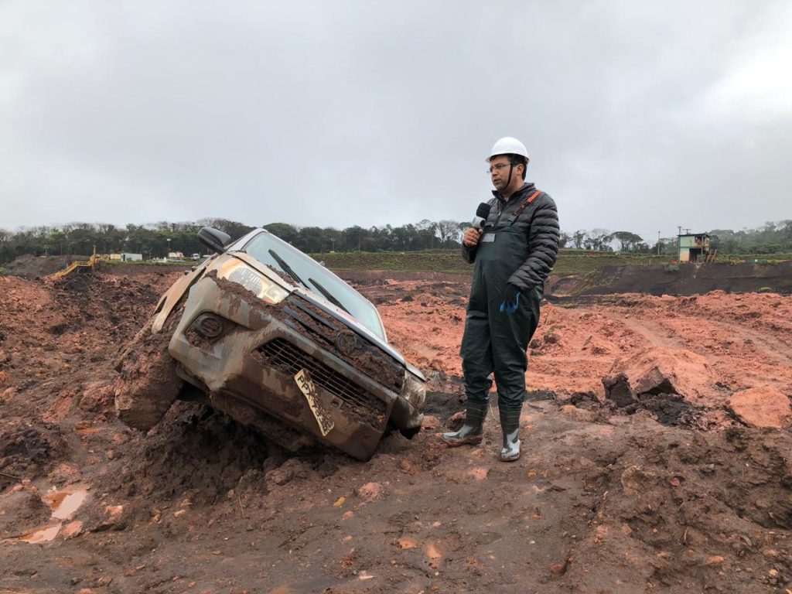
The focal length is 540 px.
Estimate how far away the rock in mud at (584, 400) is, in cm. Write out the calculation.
Endpoints: (569, 400), (597, 397)
Actual span ≈ 28.2 cm
Span in pixels = √((597 - 569)² + (400 - 397)²) = 28 px
Depth = focal length · actual span / span in pixels = 540 · 28.2 / 28 = 543.9 cm
